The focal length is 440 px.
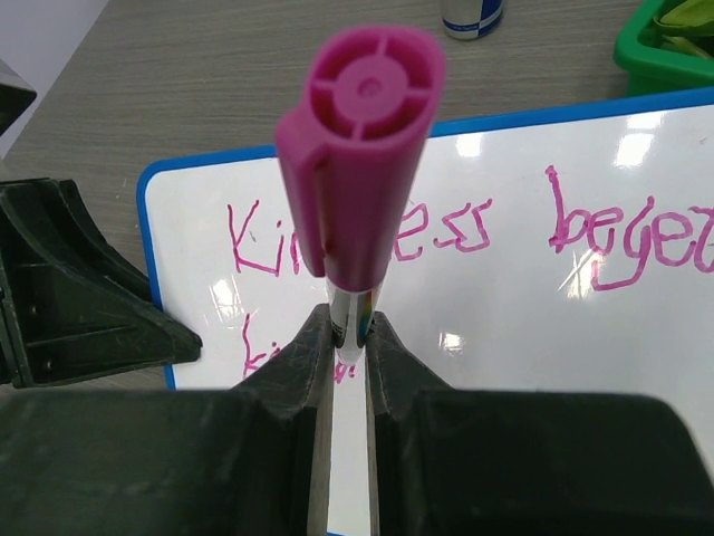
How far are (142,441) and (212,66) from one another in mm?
541

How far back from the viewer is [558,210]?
0.556 feet

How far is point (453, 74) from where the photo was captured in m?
0.38

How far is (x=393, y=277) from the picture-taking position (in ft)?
0.65

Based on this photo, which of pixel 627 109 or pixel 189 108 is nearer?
pixel 627 109

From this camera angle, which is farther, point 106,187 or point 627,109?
point 106,187

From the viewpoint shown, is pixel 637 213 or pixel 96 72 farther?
pixel 96 72

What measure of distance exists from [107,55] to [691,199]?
0.68 meters

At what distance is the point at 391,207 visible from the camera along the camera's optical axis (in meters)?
0.05

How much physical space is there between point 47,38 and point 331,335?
2.544ft

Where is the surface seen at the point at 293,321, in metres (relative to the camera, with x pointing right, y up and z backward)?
(-0.032, -0.027, -0.218)

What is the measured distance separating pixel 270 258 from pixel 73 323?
108 millimetres

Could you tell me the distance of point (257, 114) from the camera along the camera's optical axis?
43.5cm

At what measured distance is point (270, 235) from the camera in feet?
0.70

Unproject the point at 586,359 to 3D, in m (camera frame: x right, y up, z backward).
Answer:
(0.092, -0.037, -0.175)

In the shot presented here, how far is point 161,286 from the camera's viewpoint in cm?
24.4

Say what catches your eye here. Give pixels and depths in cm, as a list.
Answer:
- magenta marker [363, 168]: 4.6 cm

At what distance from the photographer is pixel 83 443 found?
0.03 metres
